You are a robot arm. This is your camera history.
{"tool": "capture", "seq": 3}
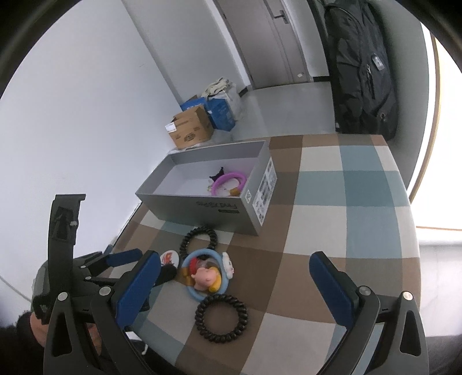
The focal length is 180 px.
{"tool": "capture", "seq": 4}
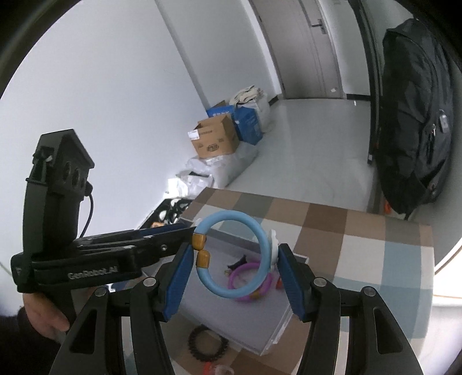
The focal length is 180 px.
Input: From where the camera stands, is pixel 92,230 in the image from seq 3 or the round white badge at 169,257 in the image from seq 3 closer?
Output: the round white badge at 169,257 in the image from seq 3
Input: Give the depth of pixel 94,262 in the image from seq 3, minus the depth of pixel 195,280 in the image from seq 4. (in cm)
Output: -7.0cm
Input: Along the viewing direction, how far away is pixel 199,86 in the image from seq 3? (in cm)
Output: 141.6cm
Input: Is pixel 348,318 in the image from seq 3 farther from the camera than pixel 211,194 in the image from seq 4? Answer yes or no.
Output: no
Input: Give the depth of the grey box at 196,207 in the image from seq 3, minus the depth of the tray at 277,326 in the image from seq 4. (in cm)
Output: 8.4cm
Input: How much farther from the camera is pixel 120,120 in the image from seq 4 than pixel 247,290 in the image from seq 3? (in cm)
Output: 60.3cm
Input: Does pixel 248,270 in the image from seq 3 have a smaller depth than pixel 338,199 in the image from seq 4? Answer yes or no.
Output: yes
